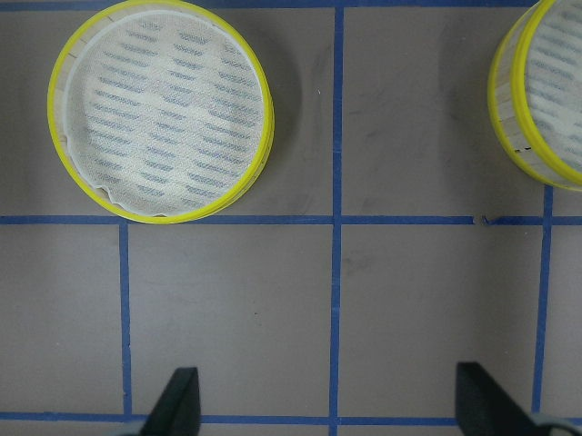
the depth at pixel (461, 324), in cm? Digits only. 49
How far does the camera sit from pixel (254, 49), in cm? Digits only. 46
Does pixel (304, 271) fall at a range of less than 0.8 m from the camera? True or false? true
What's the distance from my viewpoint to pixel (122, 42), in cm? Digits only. 43
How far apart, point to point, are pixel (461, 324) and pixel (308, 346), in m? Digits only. 0.18
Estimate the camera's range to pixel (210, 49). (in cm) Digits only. 43
